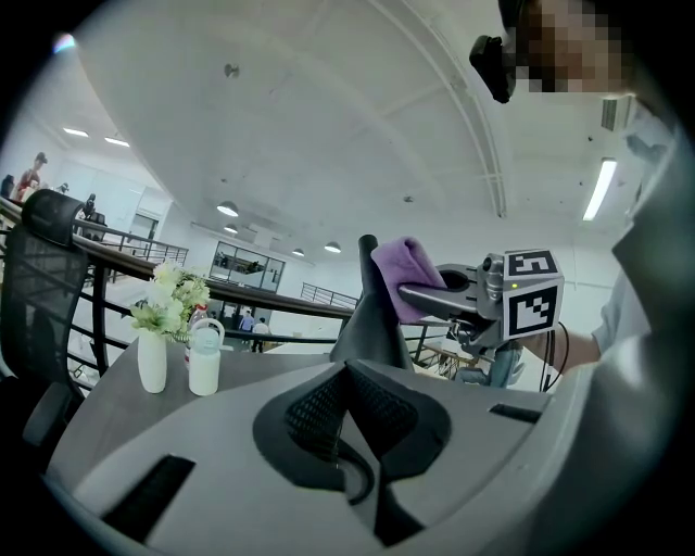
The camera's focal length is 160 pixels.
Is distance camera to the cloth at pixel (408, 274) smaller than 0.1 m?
No.
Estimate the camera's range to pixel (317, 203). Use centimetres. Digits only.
419.5
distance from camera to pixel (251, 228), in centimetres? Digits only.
532.3
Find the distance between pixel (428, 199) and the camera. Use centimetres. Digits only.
319.0
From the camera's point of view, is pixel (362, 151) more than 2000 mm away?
Yes.
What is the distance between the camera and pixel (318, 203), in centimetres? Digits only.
418.6
